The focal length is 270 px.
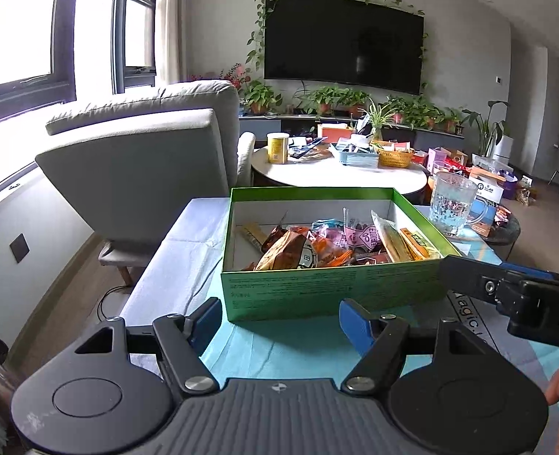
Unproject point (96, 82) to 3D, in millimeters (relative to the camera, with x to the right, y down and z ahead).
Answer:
(-1154, -930, 1276)

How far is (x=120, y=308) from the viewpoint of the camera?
913mm

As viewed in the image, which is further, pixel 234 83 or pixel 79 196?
pixel 234 83

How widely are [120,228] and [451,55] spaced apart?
3308mm

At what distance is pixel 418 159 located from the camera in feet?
7.766

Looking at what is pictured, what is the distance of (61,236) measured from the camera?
0.974 meters

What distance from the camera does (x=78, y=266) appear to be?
3.586 ft

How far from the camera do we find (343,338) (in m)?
0.263

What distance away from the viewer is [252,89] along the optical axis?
2.256 m

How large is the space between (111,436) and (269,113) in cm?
259.9

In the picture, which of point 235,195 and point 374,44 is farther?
point 374,44

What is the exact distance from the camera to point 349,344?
256 millimetres

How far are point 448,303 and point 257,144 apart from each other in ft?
7.586

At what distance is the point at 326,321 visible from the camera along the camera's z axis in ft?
0.934

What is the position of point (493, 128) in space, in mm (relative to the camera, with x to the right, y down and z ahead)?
(2377, -1128, 2234)

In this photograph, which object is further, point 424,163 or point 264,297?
point 424,163

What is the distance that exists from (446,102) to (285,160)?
8.165 ft

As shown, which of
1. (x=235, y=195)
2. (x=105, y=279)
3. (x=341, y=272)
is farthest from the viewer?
(x=105, y=279)

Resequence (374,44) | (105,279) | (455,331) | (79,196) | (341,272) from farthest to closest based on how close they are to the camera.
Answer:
1. (374,44)
2. (105,279)
3. (79,196)
4. (341,272)
5. (455,331)

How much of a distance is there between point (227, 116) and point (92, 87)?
130.9 centimetres

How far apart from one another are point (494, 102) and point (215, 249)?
126.55 inches

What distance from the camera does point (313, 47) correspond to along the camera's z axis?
217.4cm

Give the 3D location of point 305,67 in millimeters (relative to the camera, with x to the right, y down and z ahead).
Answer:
(240, -1511, 2291)
